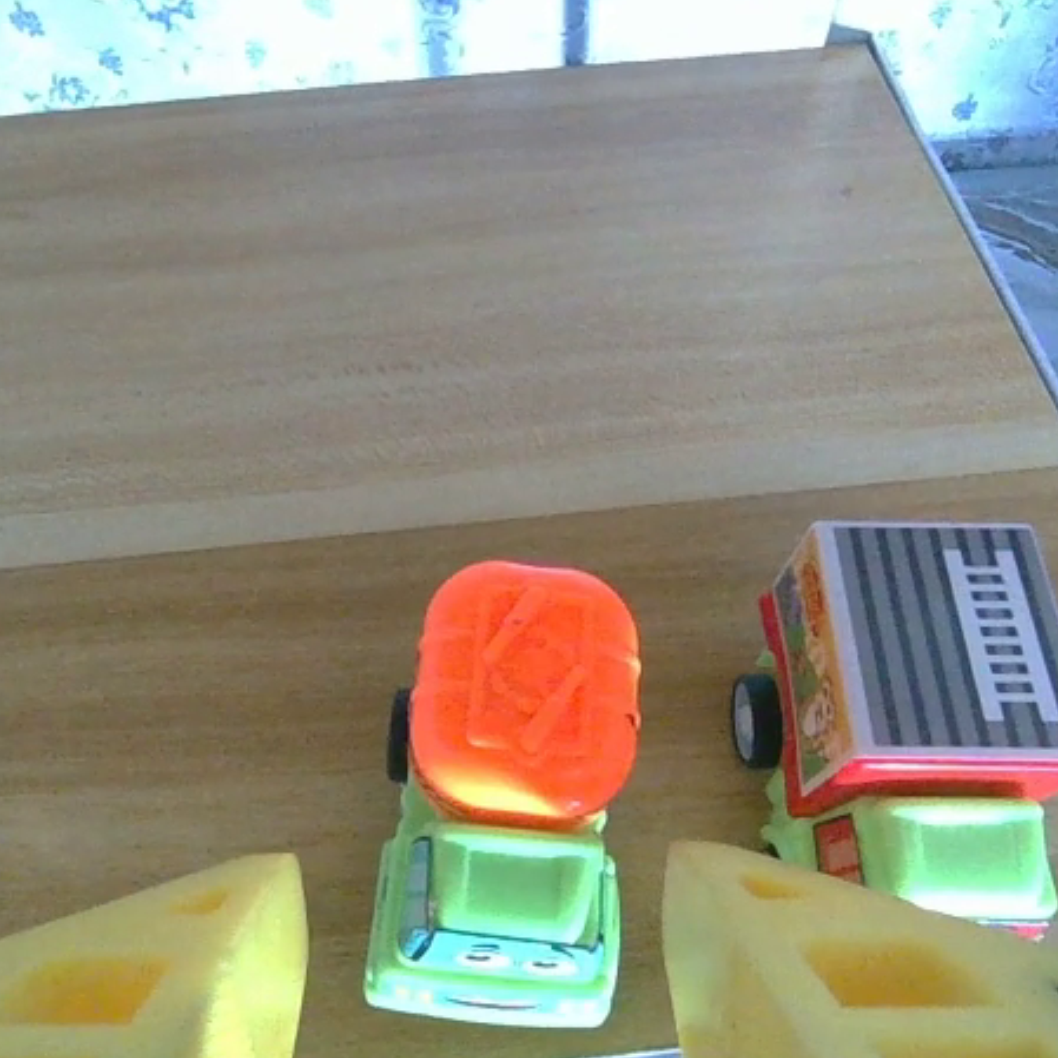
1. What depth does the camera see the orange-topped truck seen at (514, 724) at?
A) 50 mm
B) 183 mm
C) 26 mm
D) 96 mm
D)
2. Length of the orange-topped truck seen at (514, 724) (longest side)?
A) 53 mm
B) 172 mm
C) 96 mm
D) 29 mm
A)
